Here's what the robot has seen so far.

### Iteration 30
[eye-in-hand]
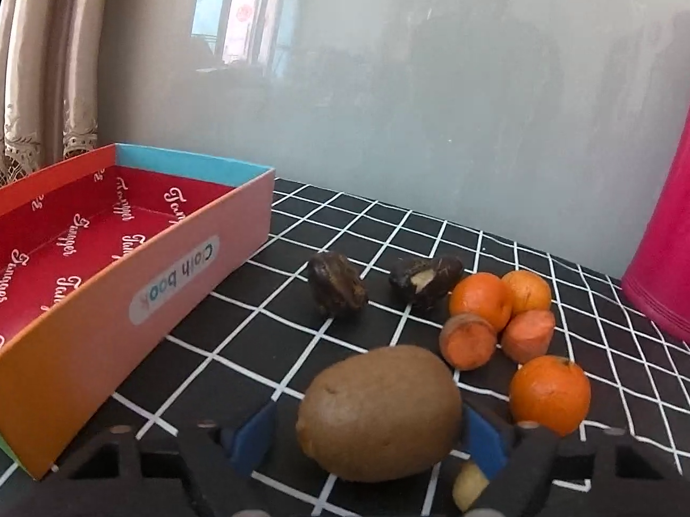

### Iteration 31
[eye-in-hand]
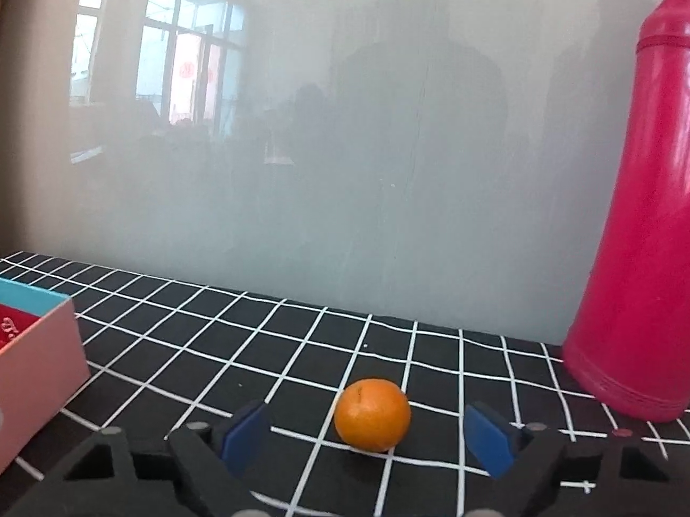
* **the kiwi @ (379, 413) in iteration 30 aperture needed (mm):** 58
